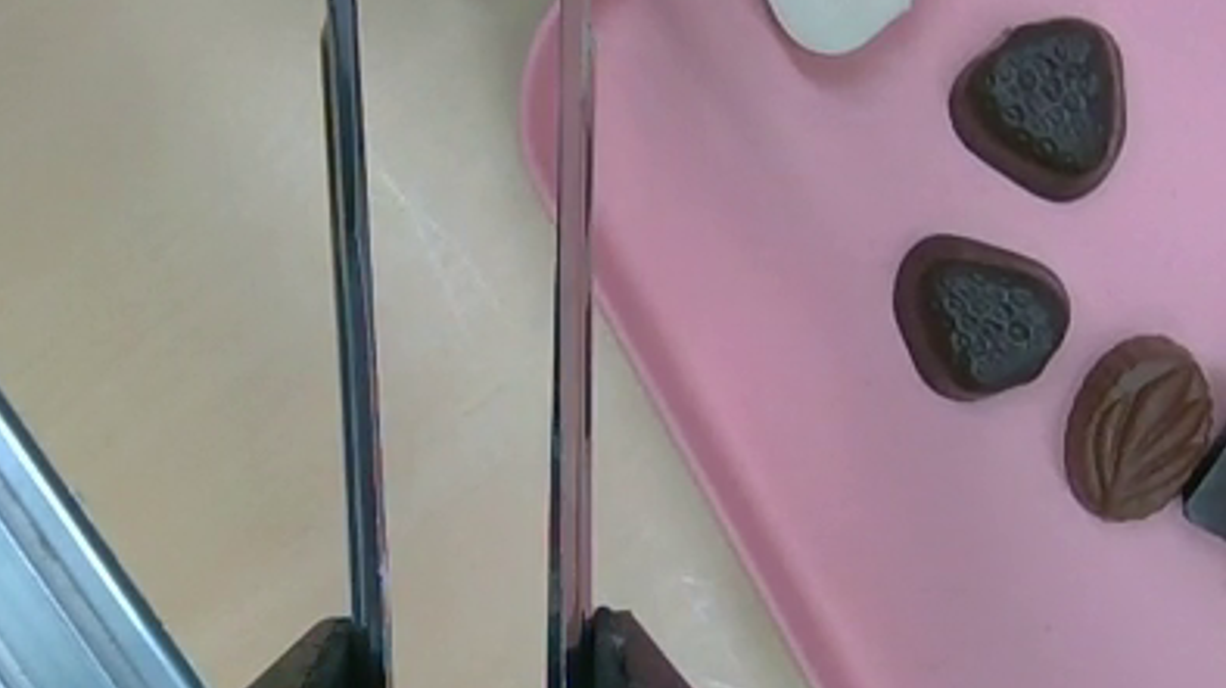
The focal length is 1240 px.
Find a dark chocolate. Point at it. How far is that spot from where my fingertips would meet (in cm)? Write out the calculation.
Where the fingertips would meet: at (479, 641), depth ≈ 14.9 cm
Dark chocolate: at (1037, 107), depth ≈ 21.7 cm
Forward = object depth − fingertip depth = 21.7 − 14.9 = 6.8 cm
Right of the fingertips ≈ 9.7 cm
Down from the fingertips ≈ -8.6 cm
Total distance = √(forward² + right² + down²) = √(6.8² + 9.7² + (-8.6)²) = 14.6 cm
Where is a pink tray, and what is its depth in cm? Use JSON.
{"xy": [1047, 677], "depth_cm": 25.0}
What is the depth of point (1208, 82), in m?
0.223
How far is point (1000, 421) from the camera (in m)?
0.243
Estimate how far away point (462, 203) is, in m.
0.266
